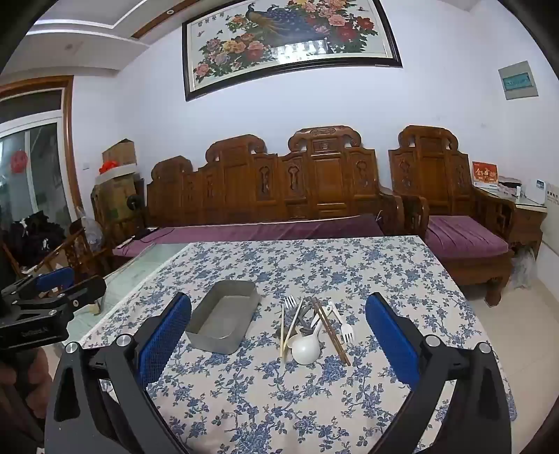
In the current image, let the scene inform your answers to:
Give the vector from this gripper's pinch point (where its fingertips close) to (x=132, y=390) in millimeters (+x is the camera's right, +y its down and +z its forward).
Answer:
(-48, 13, -86)

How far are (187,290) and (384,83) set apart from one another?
1736mm

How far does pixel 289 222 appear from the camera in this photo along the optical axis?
1476 mm

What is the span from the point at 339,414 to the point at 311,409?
4.8 cm

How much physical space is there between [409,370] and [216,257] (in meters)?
0.85

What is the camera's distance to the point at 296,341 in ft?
1.25

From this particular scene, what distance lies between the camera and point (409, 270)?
567 mm

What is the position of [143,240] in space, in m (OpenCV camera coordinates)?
(-1.133, 0.040, 1.555)

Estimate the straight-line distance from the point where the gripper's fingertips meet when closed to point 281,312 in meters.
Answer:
0.41

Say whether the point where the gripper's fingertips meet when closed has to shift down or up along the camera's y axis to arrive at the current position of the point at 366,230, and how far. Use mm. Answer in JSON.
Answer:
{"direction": "up", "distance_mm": 67}

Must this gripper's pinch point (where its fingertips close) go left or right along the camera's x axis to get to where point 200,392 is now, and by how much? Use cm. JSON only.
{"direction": "left", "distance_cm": 14.5}

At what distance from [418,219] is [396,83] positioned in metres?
1.06

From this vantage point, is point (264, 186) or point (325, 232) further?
point (264, 186)

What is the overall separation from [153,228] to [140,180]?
2.071 ft

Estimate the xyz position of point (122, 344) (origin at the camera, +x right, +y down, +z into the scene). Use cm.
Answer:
(-6.3, 4.4, 6.2)

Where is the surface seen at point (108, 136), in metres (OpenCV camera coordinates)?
(-2.153, -1.261, 1.874)

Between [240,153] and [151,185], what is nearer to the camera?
[240,153]

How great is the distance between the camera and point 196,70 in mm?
1389

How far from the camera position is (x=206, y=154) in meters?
1.65

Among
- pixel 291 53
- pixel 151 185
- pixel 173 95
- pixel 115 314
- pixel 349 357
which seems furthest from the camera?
pixel 151 185

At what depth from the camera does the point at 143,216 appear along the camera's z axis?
1.89m

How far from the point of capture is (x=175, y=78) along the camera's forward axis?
1.47 m

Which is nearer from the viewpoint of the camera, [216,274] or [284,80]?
[216,274]

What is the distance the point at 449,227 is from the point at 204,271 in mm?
1315

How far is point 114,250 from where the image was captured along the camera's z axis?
1451 mm

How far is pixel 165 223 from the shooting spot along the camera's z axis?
187.9 centimetres

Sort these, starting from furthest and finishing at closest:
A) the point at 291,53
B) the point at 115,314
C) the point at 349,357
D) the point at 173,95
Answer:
the point at 173,95 > the point at 291,53 > the point at 115,314 > the point at 349,357
